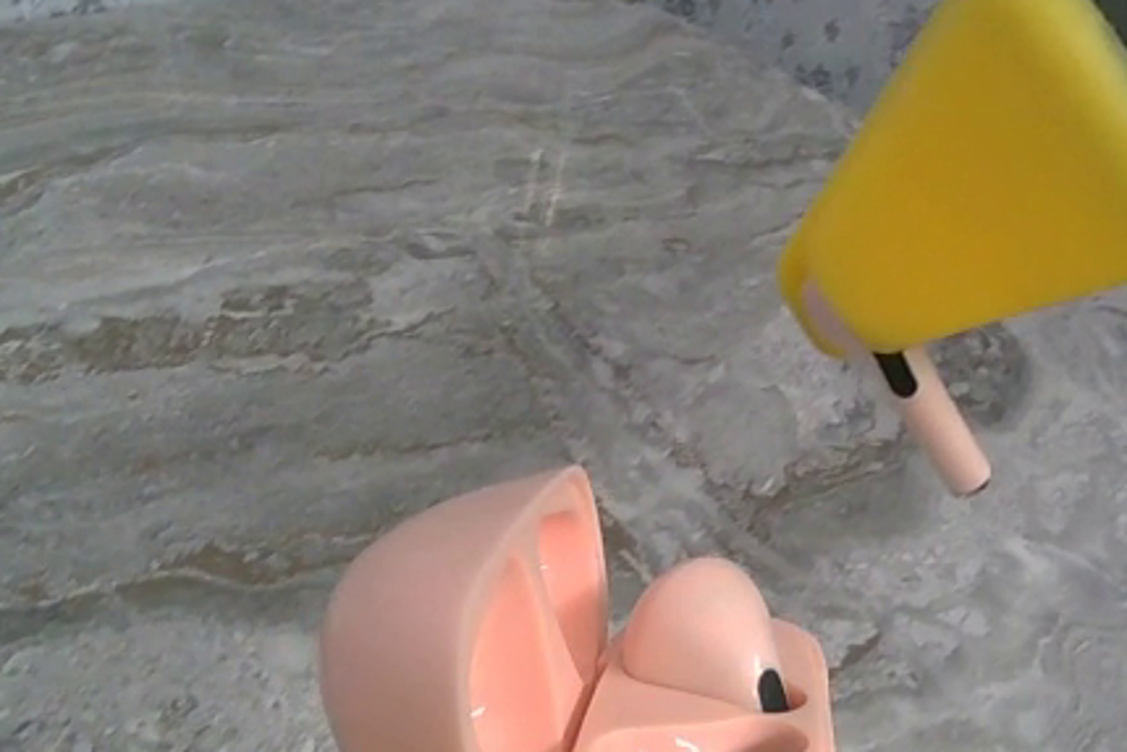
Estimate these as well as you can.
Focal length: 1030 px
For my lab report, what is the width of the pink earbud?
1.1 centimeters
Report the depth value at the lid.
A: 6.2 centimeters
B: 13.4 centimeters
A
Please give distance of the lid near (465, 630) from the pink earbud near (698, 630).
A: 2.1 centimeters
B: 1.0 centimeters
A
